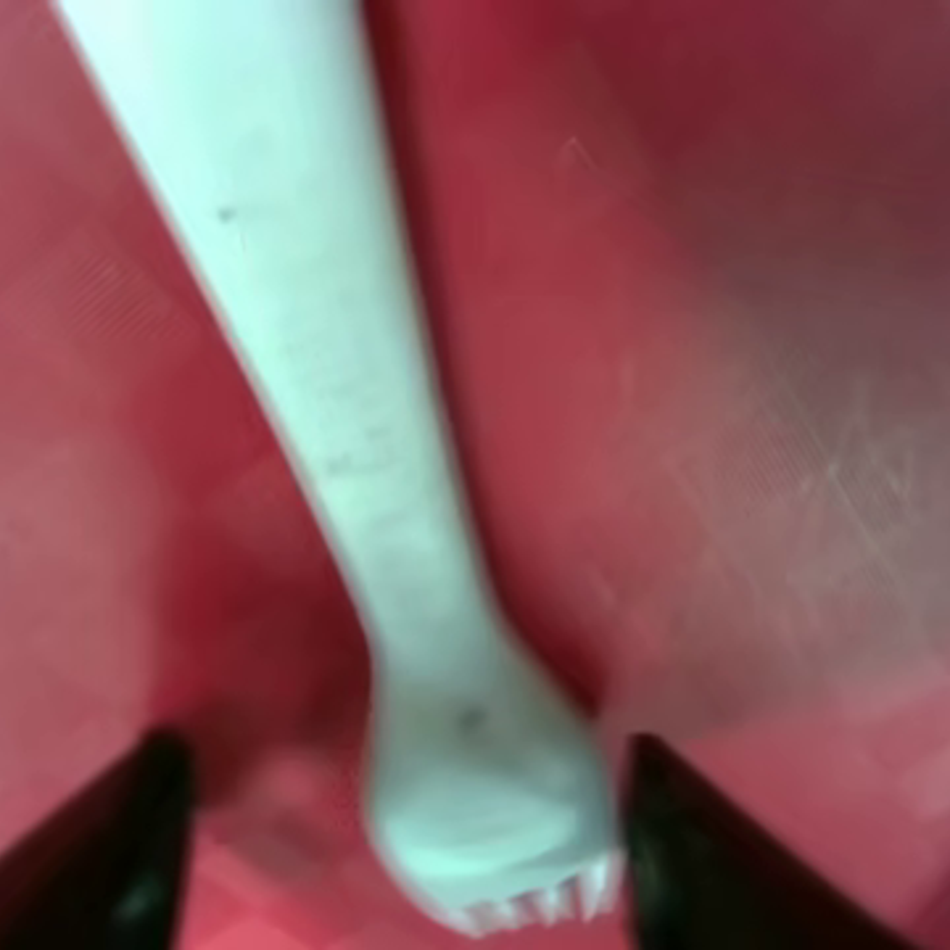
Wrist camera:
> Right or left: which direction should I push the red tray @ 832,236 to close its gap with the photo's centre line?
Left
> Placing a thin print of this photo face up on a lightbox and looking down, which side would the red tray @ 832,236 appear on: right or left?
Right
